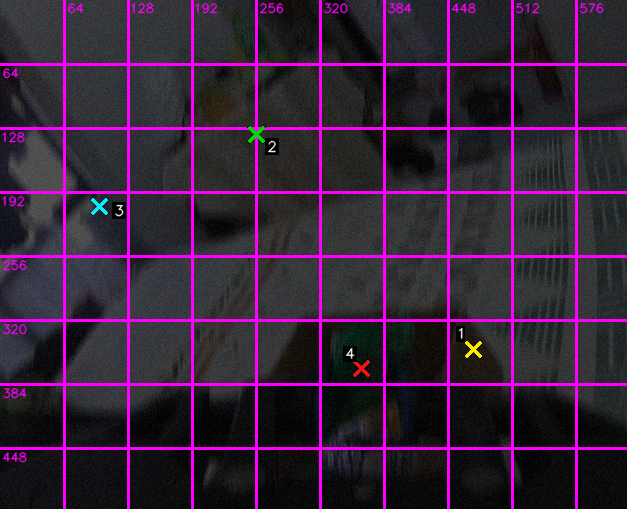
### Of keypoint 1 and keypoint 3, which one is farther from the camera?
keypoint 3

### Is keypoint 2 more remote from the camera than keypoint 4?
yes

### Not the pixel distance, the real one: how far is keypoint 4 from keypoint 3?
240.3 centimetres

